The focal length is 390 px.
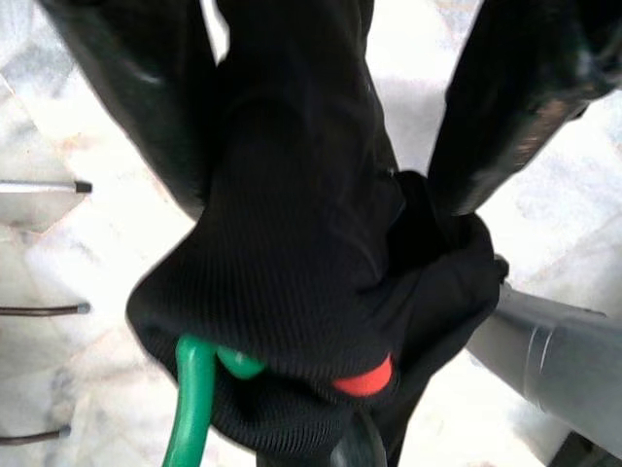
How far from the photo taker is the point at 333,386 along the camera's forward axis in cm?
6.4

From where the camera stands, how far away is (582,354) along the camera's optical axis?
0.251m

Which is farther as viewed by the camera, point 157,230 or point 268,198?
point 157,230

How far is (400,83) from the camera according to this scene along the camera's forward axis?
0.761 meters

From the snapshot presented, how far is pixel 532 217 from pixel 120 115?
890 millimetres

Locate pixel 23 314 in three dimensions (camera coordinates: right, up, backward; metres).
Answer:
(-0.668, -0.169, -0.861)

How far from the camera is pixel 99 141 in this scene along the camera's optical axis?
851mm

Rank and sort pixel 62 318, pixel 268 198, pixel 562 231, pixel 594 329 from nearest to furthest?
pixel 268 198 → pixel 594 329 → pixel 562 231 → pixel 62 318

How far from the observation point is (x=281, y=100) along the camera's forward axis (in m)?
0.073

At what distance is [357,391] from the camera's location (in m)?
0.066

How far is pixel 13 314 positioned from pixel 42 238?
18.6cm

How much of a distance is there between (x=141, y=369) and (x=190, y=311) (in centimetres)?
108.6

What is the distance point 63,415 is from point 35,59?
918mm

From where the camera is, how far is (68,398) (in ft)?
3.398

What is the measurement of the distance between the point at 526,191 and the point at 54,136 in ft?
3.414

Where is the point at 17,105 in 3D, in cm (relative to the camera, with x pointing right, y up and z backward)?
(-67.0, 30.4, -84.6)

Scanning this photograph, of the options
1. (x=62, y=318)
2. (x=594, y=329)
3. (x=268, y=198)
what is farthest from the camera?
(x=62, y=318)

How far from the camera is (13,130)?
862mm

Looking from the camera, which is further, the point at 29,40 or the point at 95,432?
the point at 95,432

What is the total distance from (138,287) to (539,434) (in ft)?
3.716

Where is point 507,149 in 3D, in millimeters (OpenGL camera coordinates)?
(35, 16, -69)

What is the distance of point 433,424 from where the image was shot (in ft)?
3.104
